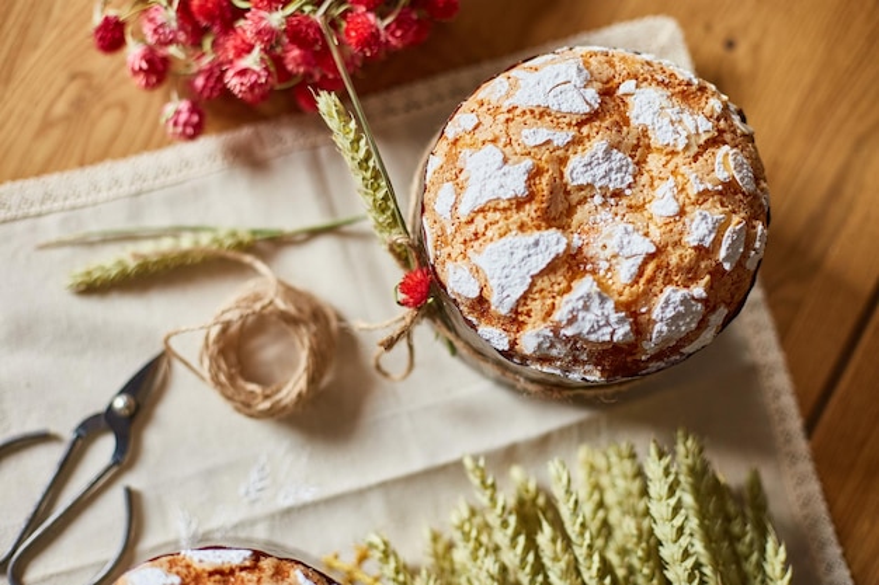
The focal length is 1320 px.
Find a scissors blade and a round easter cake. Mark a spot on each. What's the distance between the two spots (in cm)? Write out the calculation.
Scissors blade: at (131, 404), depth ≈ 62.8 cm
Round easter cake: at (593, 216), depth ≈ 53.7 cm
Difference across the image ≈ 22.5 cm
Depth difference = 62.8 - 53.7 = 9.1 cm
Distance = sqrt(difference across the image^2 + depth difference^2) = sqrt(22.5^2 + 9.1^2) = 24.3 cm
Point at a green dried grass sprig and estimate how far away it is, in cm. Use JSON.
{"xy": [170, 250], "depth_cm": 63.4}
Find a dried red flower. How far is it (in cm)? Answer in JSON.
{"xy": [249, 79], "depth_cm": 59.1}
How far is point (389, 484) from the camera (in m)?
0.639
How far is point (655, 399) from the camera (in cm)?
65.1
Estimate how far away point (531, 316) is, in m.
0.535
